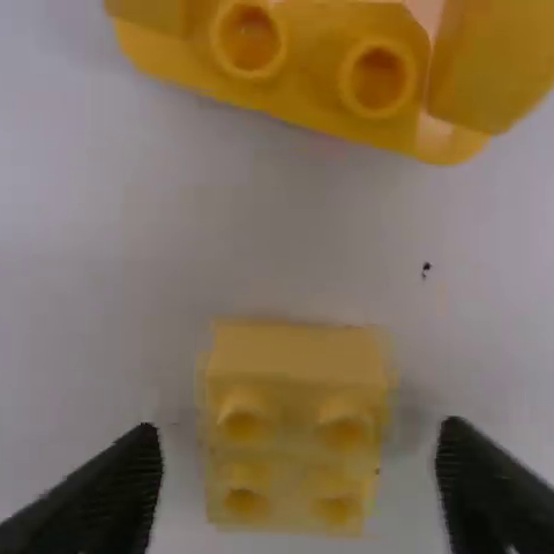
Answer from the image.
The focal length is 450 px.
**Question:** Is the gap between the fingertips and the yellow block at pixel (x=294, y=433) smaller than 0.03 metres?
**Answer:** yes

